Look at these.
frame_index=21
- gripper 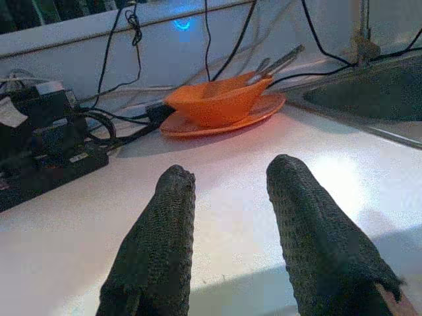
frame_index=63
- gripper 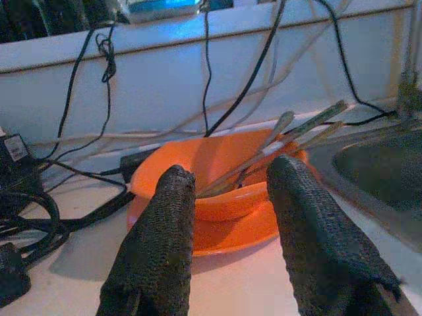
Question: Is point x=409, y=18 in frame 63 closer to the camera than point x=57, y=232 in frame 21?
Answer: nope

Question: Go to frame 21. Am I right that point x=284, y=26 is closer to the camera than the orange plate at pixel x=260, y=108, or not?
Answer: nope

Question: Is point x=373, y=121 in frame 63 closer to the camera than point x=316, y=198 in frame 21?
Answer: nope

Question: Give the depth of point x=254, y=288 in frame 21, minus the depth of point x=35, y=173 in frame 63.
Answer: -27.5 cm

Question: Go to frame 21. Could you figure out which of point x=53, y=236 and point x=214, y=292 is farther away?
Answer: point x=53, y=236

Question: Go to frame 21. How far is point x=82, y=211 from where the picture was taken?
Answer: around 27.4 cm

